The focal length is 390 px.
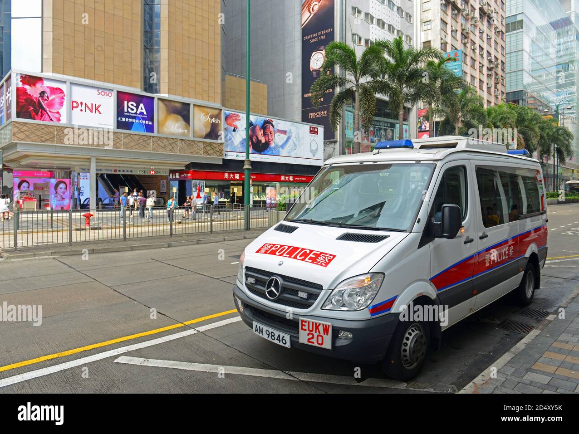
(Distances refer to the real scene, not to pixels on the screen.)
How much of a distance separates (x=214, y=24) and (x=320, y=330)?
41759 millimetres

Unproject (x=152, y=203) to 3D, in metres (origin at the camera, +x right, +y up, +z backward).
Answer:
(-7.50, 0.72, -21.65)

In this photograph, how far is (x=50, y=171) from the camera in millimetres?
31554

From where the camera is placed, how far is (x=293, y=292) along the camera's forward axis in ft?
11.6

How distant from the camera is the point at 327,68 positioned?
25.0m

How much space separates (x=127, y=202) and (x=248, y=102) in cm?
1447

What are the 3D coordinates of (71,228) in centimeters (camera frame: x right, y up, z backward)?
(-700, -37, -1270)

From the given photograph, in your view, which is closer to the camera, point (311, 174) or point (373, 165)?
point (373, 165)

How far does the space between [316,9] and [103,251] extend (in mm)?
47524

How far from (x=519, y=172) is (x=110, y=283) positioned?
762 cm

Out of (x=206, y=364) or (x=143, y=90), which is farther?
(x=143, y=90)

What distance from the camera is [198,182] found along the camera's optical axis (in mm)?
35885

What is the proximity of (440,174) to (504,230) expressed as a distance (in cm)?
178

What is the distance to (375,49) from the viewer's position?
23.9 m

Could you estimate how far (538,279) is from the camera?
6.50 m

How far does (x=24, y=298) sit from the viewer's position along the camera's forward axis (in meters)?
6.79

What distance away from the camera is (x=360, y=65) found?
79.6 feet

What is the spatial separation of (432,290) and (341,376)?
1.22 m

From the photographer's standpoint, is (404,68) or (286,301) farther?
(404,68)

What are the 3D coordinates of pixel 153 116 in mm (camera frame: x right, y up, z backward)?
(-11345, 8407, -32951)

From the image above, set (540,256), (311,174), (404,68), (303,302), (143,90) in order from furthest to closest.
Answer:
(311,174) > (143,90) > (404,68) > (540,256) > (303,302)

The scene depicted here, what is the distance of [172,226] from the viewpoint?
14911mm

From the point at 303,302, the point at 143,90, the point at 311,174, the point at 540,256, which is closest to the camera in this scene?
the point at 303,302
